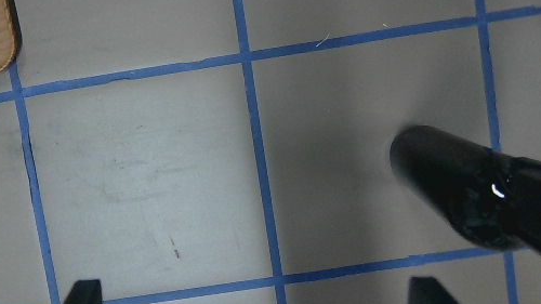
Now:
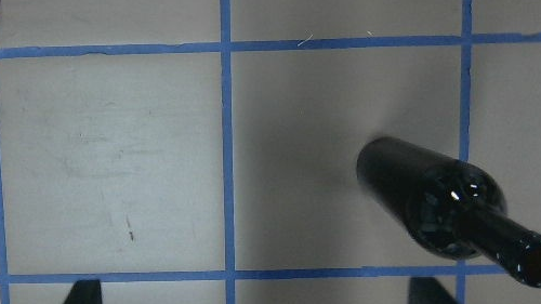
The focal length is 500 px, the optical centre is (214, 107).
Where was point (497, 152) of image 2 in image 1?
[527, 126]
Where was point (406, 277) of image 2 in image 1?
[453, 261]
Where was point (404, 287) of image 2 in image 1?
[452, 271]
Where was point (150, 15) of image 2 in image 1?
[169, 36]
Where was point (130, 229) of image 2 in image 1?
[175, 247]
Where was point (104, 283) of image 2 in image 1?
[155, 303]
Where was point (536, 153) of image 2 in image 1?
out of view
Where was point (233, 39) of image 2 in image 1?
[251, 49]
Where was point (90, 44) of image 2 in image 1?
[113, 72]
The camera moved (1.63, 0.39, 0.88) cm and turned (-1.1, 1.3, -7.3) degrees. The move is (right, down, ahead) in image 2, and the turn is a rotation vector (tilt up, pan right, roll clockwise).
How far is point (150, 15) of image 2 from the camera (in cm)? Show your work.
Same point in image 1: (169, 36)
Lens distortion: small
Corrected for the turn = (169, 36) rotated by (1.1, -1.3, 7.3) degrees = (167, 20)
Parallax in x = 167 - 150 = 17 px
Pixels from centre = 167 - 214 = -47 px
Depth = (focal length × move right - pixels from centre × move ahead) / parallax = (500 × 1.63 - (-47) × 0.88) / 17 = (815 - (-41.36)) / 17 = 856.36 / 17 = 50.4 cm
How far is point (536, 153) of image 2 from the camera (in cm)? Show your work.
Same point in image 1: out of view, so can't triangulate
Depth by eye ≈ 51.1 cm
